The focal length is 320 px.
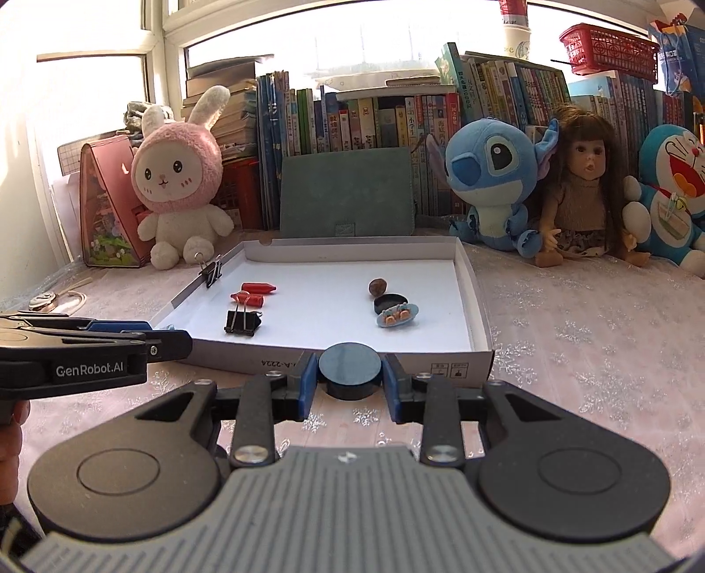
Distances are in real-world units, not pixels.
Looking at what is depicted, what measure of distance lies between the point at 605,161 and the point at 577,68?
0.287m

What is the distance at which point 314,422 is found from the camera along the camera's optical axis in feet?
0.688

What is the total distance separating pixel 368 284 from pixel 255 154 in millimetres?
353

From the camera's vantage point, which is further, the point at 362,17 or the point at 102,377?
the point at 362,17

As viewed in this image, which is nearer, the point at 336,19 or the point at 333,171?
the point at 333,171

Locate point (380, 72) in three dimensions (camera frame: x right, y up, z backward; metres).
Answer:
(0.072, 0.468, -0.634)

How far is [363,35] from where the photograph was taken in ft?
2.118

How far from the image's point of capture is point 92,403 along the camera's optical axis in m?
0.216

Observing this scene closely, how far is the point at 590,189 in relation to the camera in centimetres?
37.2

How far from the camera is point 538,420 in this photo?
0.067 metres

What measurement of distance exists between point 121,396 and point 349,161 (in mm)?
455

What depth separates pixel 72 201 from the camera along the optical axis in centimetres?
50.8

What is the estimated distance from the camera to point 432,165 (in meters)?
0.505

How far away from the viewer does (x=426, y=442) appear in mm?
61

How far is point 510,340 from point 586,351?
7.7 cm

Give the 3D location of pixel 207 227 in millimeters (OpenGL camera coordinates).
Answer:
(-233, 88, -507)

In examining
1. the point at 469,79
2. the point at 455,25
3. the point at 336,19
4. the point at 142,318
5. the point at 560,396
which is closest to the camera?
the point at 560,396

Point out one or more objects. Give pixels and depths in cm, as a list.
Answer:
- black round disc (350,369): 12.2 cm
- box (478,318): 25.8 cm
- doll (580,194): 38.0 cm
